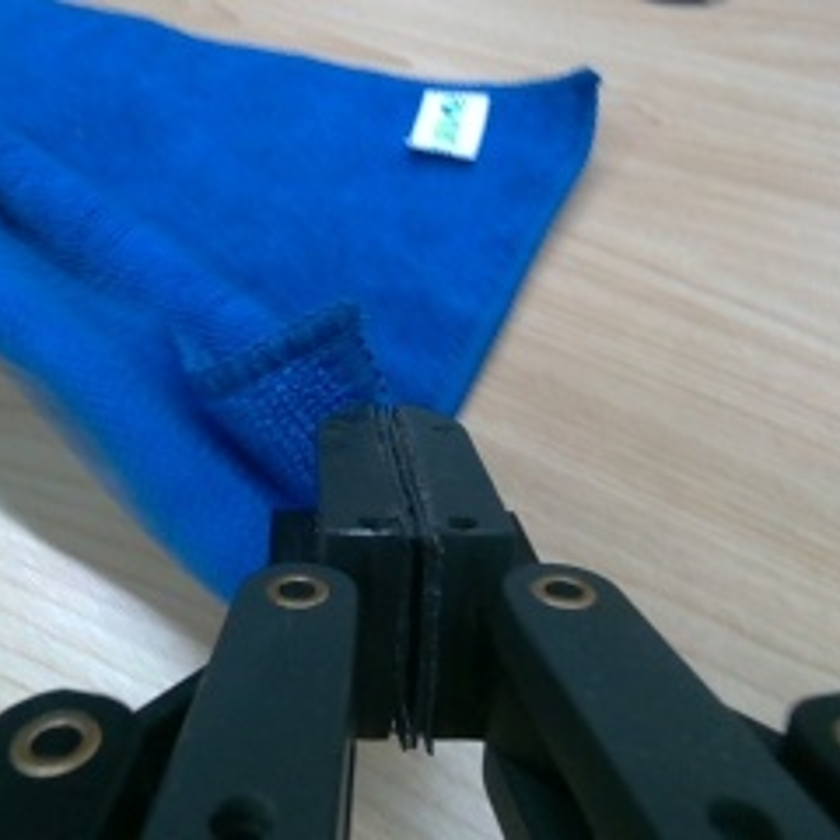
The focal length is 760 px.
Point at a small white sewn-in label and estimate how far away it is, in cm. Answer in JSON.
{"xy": [449, 127], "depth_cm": 23.1}
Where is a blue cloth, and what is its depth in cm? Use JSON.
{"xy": [145, 197], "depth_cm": 22.3}
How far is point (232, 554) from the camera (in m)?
0.137
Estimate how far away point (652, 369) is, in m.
0.178
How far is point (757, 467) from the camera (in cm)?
16.2
